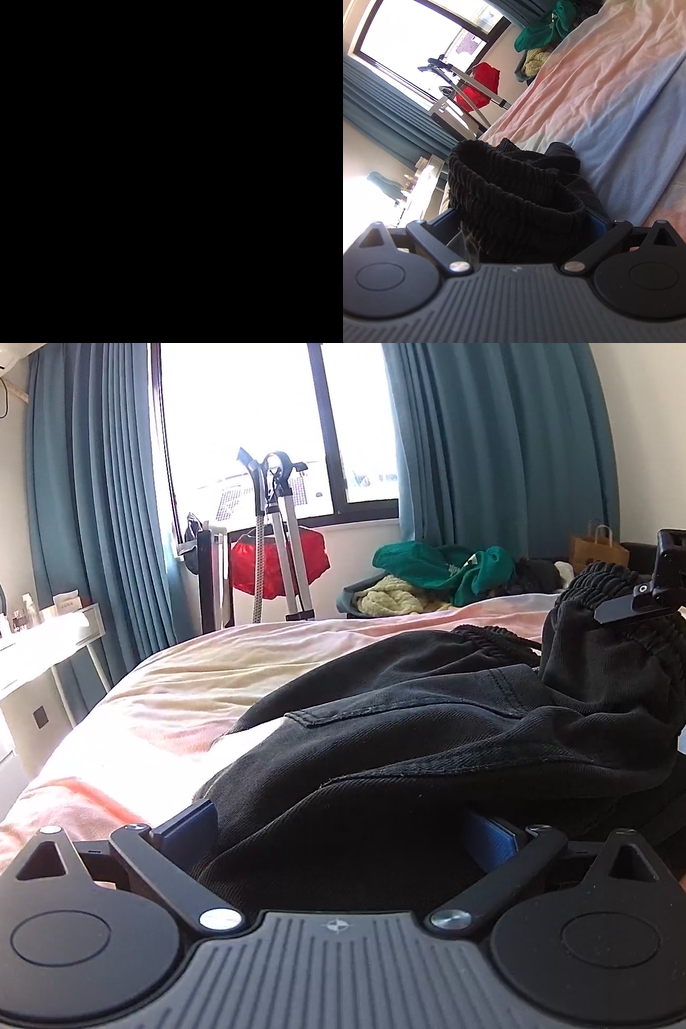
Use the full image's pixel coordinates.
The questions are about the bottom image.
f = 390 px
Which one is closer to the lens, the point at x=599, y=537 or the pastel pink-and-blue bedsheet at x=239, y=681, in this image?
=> Comparing how far the point at x=599, y=537 and the pastel pink-and-blue bedsheet at x=239, y=681 are from the camera, the nearer is the pastel pink-and-blue bedsheet at x=239, y=681.
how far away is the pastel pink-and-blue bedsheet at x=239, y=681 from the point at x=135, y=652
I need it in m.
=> The straight-line distance between the point at x=135, y=652 and the pastel pink-and-blue bedsheet at x=239, y=681 is 1.54 m.
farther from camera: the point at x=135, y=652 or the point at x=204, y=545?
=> Comparing the point at x=204, y=545 and the point at x=135, y=652, the more distant object is the point at x=135, y=652.
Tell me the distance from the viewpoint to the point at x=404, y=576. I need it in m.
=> Measured from the camera, the point at x=404, y=576 is 1.63 m away.
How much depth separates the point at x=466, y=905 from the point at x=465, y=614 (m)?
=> Seen from the camera, the point at x=465, y=614 lies further off than the point at x=466, y=905 by about 0.68 m.
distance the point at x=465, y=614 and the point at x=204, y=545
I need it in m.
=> The straight-line distance between the point at x=465, y=614 and the point at x=204, y=545 is 0.75 m.
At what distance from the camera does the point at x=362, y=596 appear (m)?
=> The point at x=362, y=596 sits 1.66 m from the camera.
